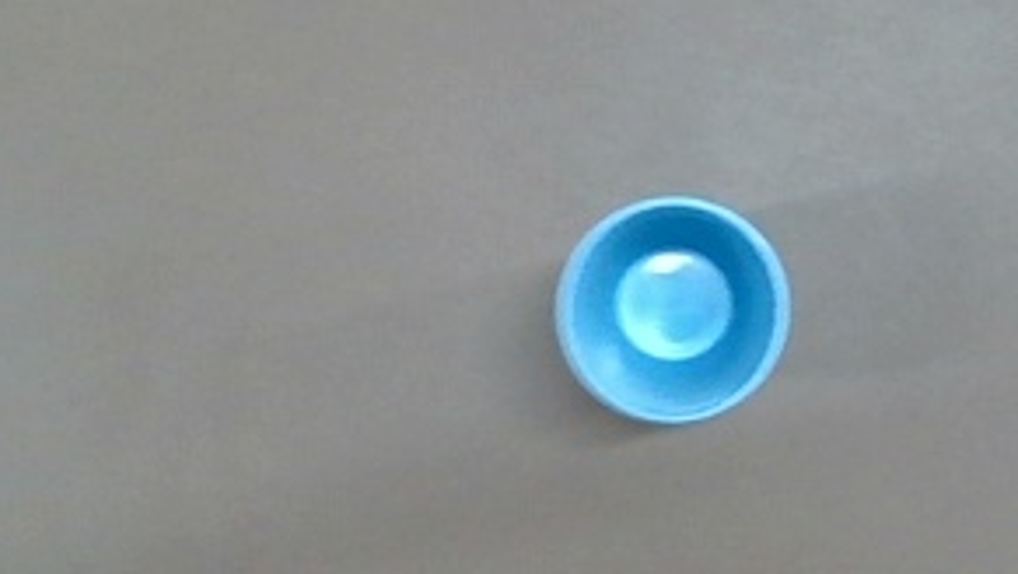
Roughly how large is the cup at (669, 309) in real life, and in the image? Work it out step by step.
Physical span ~ 9.1 cm
Edges: (557, 309), (788, 309)
Span in the image = 788 - 557 = 231 px
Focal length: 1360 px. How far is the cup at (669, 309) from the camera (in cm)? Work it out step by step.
Depth = focal length * physical span / span in the image = 1360 * 9.1 / 231 = 53.6 cm
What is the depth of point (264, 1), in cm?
56.9
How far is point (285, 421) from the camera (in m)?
0.585
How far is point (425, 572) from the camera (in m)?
0.592
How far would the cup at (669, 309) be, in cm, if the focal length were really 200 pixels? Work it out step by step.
Depth = focal length * physical span / span in the image = 200 * 9.1 / 231 = 7.9 cm
